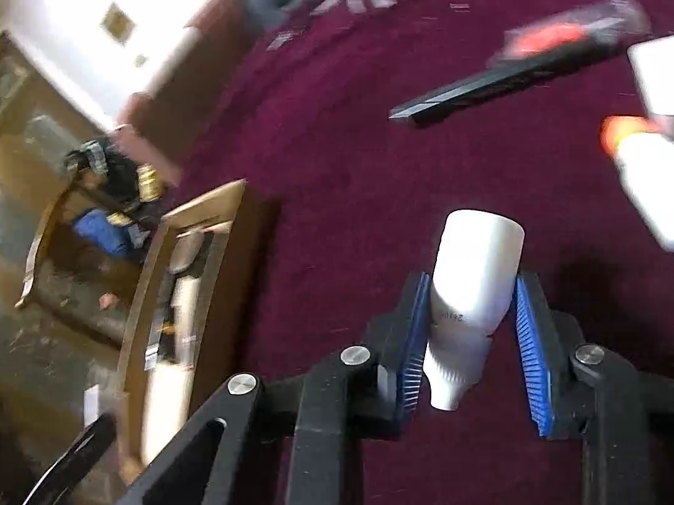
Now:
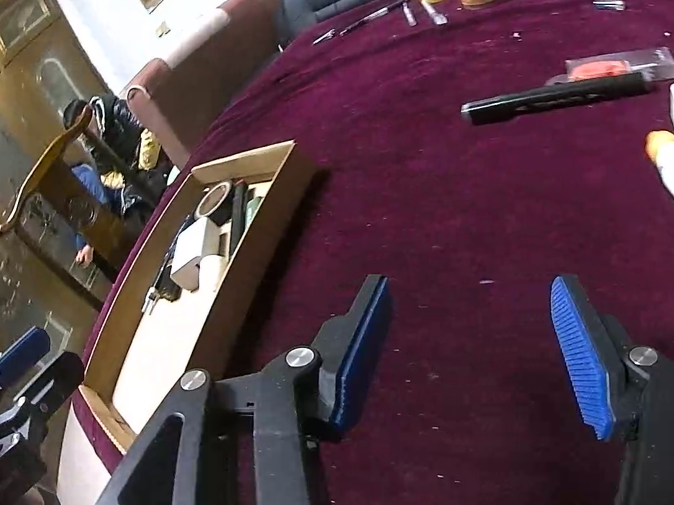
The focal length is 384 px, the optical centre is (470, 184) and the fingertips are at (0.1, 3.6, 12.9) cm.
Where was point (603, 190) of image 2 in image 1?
[559, 203]
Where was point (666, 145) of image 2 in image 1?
[630, 137]
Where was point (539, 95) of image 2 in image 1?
[476, 84]
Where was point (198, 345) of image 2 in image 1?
[191, 402]
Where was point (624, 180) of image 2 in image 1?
[583, 187]
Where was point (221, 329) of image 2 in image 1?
[205, 389]
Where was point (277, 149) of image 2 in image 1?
[232, 188]
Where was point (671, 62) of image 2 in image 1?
[634, 12]
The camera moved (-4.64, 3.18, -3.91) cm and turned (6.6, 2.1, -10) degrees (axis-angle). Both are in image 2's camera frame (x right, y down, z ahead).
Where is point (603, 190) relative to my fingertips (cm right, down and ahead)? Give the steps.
Match in image 1: (559, 203)
Lens distortion: small
Without the rotation = (559, 203) rotated by (-6.6, -2.1, 10) degrees = (537, 261)
Parallax in y = 261 - 190 = 71 px
Pixels from centre = 261 - 184 = 77 px
Depth = (focal length · move down - pixels from centre · move ahead) / parallax = (384 · 3.18 - 77 · (-3.91)) / 71 = (1221.12 - (-301.07)) / 71 = 1522.19 / 71 = 21.4 cm
Right of the camera ≈ 7.7 cm
Down from the camera ≈ 0.4 cm
Offset = (right, down, depth) - fingertips = (7.7, 0.4, 21.4) - (0.1, 3.6, 12.9) = (7.6, -3.2, 8.5) cm
Between the fingers? no
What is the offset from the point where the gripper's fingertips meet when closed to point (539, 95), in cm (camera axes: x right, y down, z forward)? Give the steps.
Match in image 1: (476, 84)
Lens distortion: small
Without the rotation = (476, 84) rotated by (-6.6, -2.1, 10) degrees = (475, 131)
Parallax in x = 475 - 539 = -64 px
Pixels from centre = 475 - 470 = 5 px
Depth = (focal length · move right - pixels from centre · move ahead) / parallax = (384 · (-4.64) - 5 · (-3.91)) / (-64) = (-1781.76 - (-19.55)) / (-64) = -1762.21 / (-64) = 27.5 cm
Right of the camera ≈ 5.0 cm
Down from the camera ≈ -6.6 cm
Offset = (right, down, depth) - fingertips = (5.0, -6.6, 27.5) - (0.1, 3.6, 12.9) = (4.9, -10.2, 14.6) cm
Between the fingers? no
